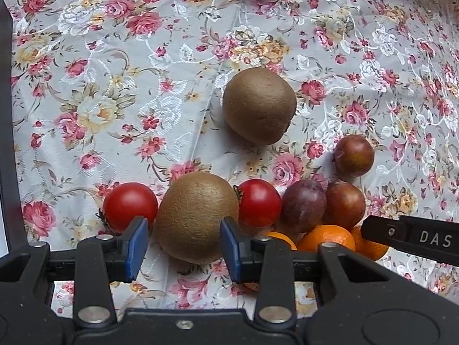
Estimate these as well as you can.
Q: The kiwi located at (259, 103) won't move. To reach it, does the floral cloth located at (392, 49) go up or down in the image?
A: down
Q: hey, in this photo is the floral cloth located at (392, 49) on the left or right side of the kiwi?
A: right
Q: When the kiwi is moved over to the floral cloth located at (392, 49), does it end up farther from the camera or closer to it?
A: farther
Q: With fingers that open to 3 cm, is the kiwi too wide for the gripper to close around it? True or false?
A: true
